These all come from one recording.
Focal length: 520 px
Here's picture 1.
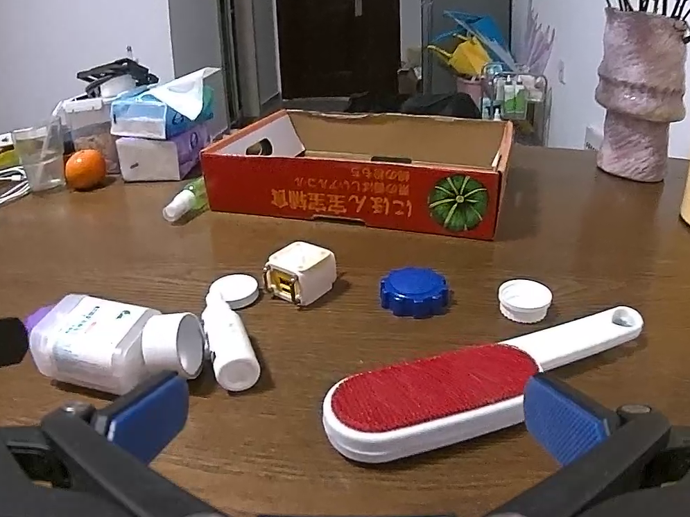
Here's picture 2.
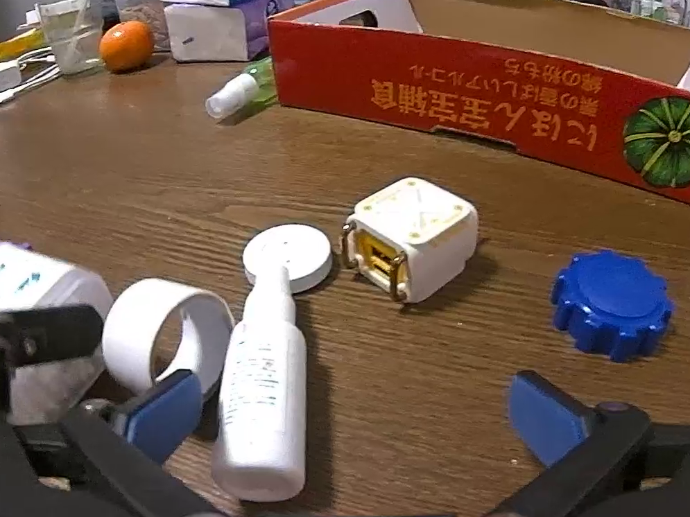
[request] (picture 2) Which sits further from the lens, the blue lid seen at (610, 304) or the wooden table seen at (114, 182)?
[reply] the wooden table
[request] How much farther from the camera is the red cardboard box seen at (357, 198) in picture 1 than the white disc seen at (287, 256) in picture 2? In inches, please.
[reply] 11.3 in
